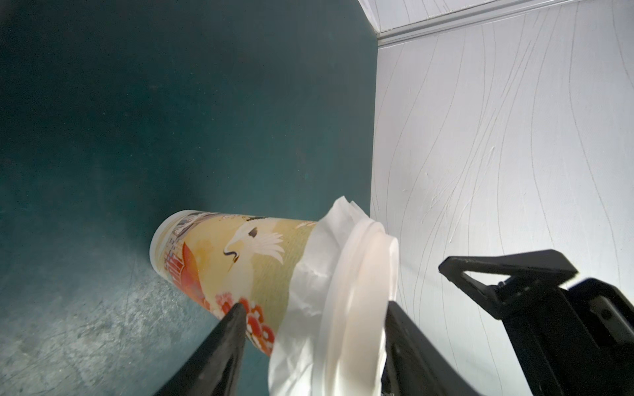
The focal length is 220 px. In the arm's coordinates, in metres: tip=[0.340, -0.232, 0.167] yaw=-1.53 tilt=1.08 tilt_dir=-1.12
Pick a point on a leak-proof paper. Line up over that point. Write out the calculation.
Leak-proof paper: at (309, 274)
Going straight down, the gripper lands at: (314, 318)
Offset right in the picture ≈ -0.002 m
Offset up in the picture ≈ 0.019 m
Picture right, in the arm's axes = (cos(yaw), sin(yaw)) = (cos(-1.53), sin(-1.53)) = (0.041, -0.999)
Picture up, in the arm's axes = (-sin(yaw), cos(yaw)) = (0.999, 0.041)
Move = offset right * picture right + offset up * picture up = -0.002 * (0.041, -0.999) + 0.019 * (0.999, 0.041) = (0.019, 0.003) m
New position = tip + move = (0.340, -0.232) + (0.019, 0.003) = (0.359, -0.229) m
Distance to move = sqrt(0.019^2 + 0.003^2) = 0.019 m
Already lined up (within 0.02 m)? 0.019 < 0.02, so yes
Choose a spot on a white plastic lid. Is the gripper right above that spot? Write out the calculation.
White plastic lid: at (363, 274)
Going straight down, the gripper lands at: (314, 318)
Offset right in the picture ≈ 0.007 m
Offset up in the picture ≈ 0.020 m
Picture right, in the arm's axes = (cos(yaw), sin(yaw)) = (cos(-1.53), sin(-1.53)) = (0.041, -0.999)
Picture up, in the arm's axes = (-sin(yaw), cos(yaw)) = (0.999, 0.041)
Move = offset right * picture right + offset up * picture up = 0.007 * (0.041, -0.999) + 0.020 * (0.999, 0.041) = (0.020, -0.006) m
New position = tip + move = (0.340, -0.232) + (0.020, -0.006) = (0.360, -0.238) m
Distance to move = sqrt(0.020^2 + (-0.006)^2) = 0.021 m
Lined up (within 0.02 m)? 0.021 >= 0.02, so no
